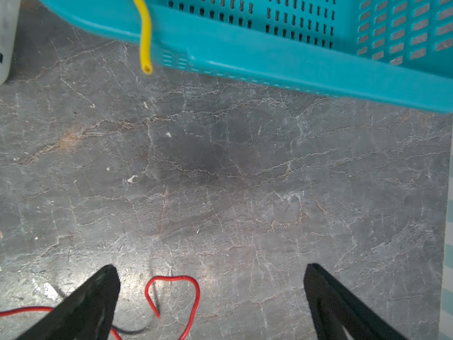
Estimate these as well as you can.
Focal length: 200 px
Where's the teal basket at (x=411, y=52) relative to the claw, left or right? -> Pretty sure it's right.
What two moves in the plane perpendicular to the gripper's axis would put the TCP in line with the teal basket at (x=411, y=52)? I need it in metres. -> The gripper should go 0.160 m to the right and 0.095 m up.
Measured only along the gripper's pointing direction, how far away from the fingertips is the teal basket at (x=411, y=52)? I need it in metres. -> Estimated 0.120 m.
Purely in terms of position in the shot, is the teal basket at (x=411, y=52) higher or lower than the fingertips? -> The teal basket at (x=411, y=52) is higher in the shot.
